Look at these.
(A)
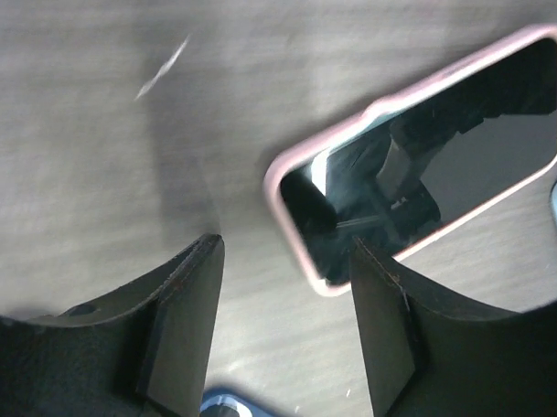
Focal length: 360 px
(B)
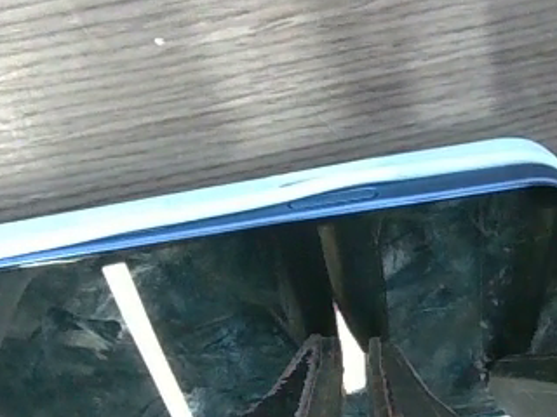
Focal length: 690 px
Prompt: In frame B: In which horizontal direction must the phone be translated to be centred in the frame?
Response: right

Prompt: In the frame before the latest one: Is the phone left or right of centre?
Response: right

